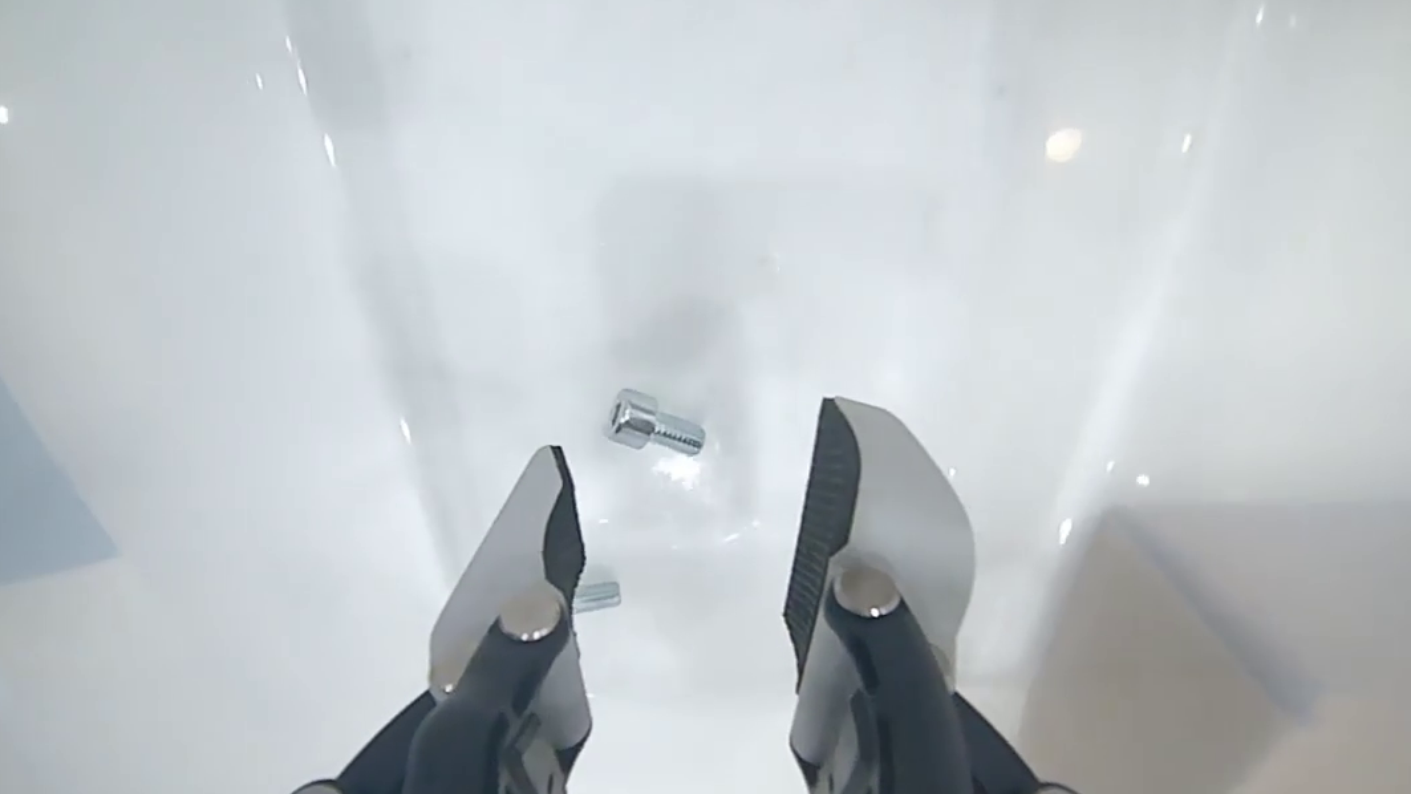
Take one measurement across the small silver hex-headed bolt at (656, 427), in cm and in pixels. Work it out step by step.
True span ~ 2.5 cm
Edges: (610, 409), (703, 446)
Span in pixels = sqrt((703 - 610)**2 + (446 - 409)**2) = 100 px
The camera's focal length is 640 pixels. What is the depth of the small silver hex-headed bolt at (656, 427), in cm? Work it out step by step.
Distance from the camera = focal length * true span / span in pixels = 640 * 2.5 / 100 = 16.0 cm
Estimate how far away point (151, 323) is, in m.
0.143
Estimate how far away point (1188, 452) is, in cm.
16.4
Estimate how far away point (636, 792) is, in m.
0.240
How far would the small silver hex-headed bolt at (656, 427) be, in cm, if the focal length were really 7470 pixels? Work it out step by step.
Distance from the camera = focal length * true span / span in pixels = 7470 * 2.5 / 100 = 186.8 cm
